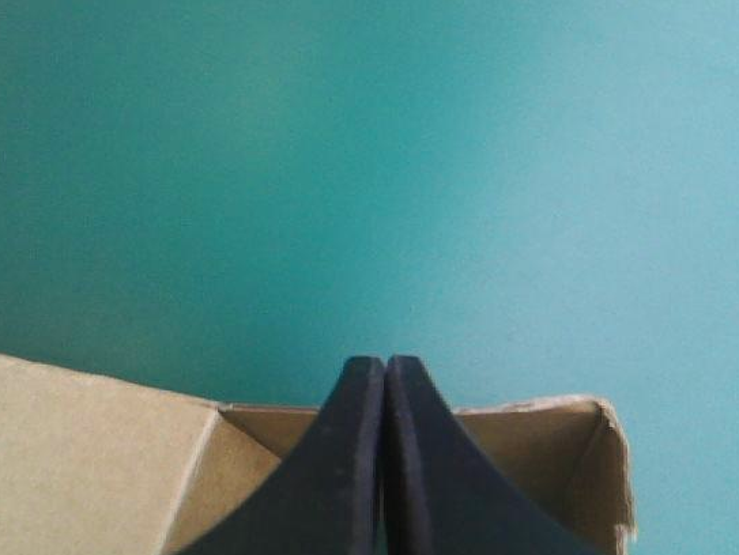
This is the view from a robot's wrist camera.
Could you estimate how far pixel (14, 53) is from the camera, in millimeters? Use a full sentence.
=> Measured from the camera, pixel (14, 53) is 469 mm away.
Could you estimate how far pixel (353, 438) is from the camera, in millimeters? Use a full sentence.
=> Measured from the camera, pixel (353, 438) is 91 mm away.
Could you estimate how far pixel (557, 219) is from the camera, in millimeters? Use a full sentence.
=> Measured from the camera, pixel (557, 219) is 371 mm away.
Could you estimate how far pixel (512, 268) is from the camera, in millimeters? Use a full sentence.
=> Measured from the camera, pixel (512, 268) is 368 mm away.
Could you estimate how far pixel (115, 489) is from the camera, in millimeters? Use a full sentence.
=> Measured from the camera, pixel (115, 489) is 190 mm away.
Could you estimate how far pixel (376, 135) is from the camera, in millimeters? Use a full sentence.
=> Measured from the camera, pixel (376, 135) is 405 mm away.
